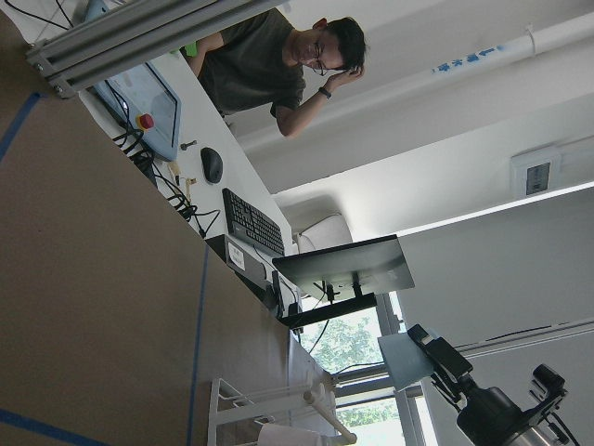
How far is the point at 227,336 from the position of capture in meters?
0.816

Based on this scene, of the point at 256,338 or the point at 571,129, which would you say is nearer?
the point at 256,338

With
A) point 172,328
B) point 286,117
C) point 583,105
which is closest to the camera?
point 172,328

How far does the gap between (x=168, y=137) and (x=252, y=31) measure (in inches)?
33.41

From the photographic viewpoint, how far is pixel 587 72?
2.171m

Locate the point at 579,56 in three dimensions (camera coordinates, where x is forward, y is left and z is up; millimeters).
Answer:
(2229, -1468, 880)

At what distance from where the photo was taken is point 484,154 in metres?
2.398

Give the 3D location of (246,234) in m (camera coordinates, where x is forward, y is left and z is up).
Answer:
(1.306, 0.154, -0.028)

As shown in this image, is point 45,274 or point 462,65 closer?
point 45,274

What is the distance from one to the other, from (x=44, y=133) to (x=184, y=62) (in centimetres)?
83.0

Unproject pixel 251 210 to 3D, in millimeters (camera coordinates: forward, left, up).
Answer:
(1403, 151, 49)

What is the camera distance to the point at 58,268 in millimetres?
481

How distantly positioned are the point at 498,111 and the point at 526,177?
1.532 feet

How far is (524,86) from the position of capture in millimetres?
2249

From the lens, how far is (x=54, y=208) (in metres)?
0.500

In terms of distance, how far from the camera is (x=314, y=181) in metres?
2.459

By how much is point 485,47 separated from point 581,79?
52.9 cm

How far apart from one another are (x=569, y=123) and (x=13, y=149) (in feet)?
8.320

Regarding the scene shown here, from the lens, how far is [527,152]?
240.8 centimetres

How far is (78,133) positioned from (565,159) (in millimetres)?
2571

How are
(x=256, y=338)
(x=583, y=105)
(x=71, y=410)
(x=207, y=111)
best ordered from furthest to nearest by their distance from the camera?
(x=583, y=105) → (x=207, y=111) → (x=256, y=338) → (x=71, y=410)

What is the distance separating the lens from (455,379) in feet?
1.820

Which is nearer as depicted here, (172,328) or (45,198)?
(45,198)
